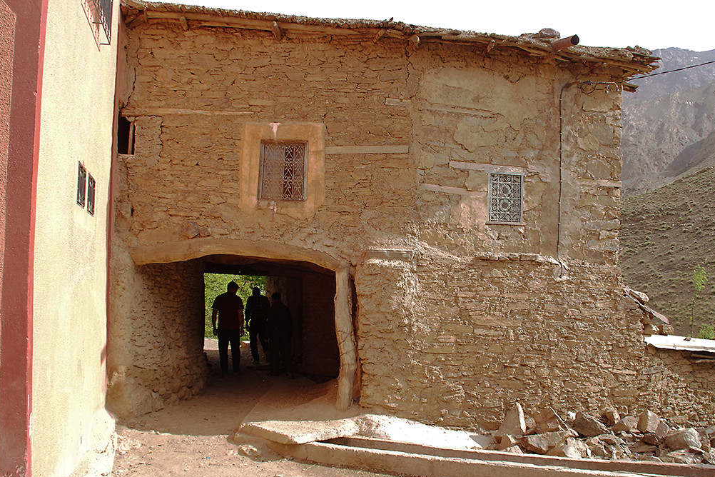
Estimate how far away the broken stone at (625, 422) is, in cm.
769.5
